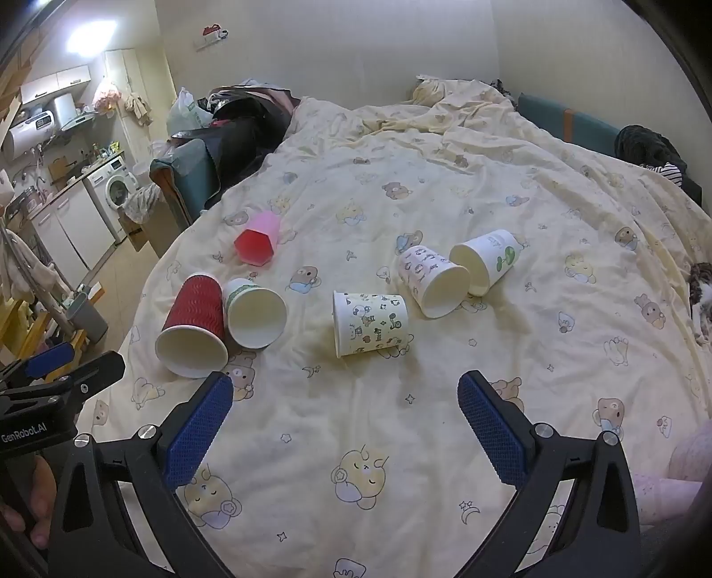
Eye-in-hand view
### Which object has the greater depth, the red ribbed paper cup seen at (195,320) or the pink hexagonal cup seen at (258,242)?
The pink hexagonal cup.

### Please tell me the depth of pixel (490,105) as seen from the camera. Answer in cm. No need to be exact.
85 centimetres.

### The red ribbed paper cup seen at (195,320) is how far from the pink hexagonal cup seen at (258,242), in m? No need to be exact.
0.19 metres.

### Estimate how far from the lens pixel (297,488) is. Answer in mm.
186 millimetres.

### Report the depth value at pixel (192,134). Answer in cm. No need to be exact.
64 centimetres.

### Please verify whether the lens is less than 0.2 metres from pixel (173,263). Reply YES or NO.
NO.

